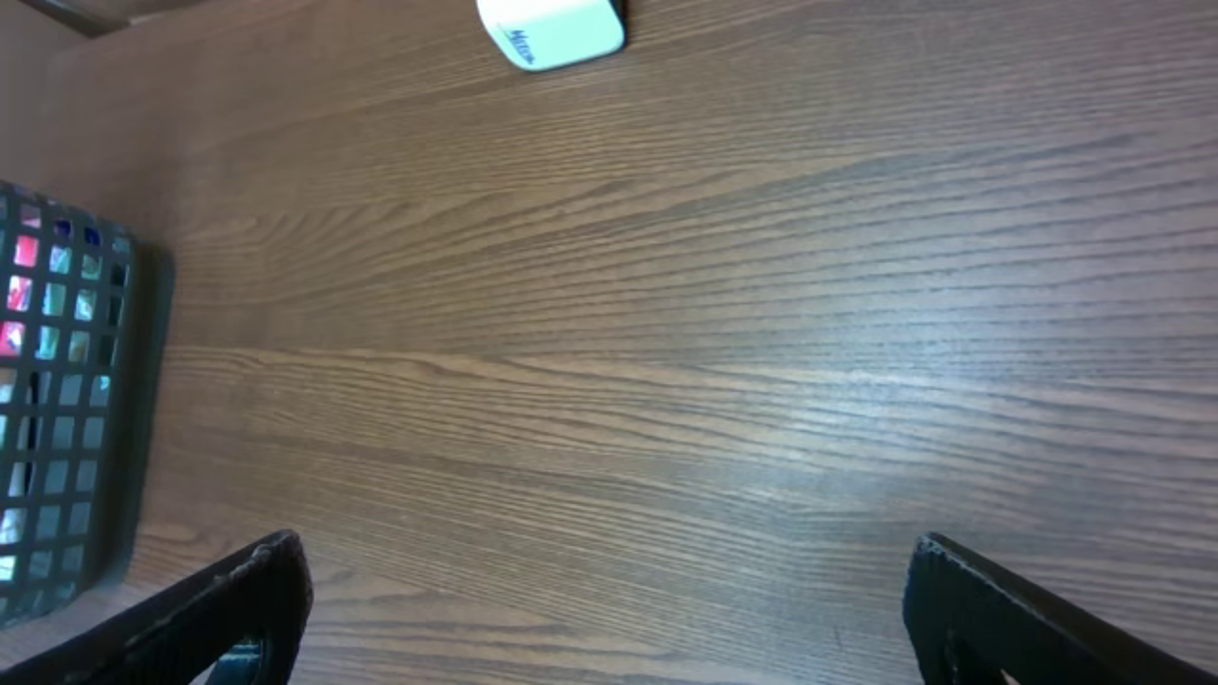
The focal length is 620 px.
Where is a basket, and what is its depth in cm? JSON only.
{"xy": [86, 278], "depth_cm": 54.3}
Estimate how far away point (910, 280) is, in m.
0.322
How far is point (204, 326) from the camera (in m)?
0.575
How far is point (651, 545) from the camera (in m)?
0.361
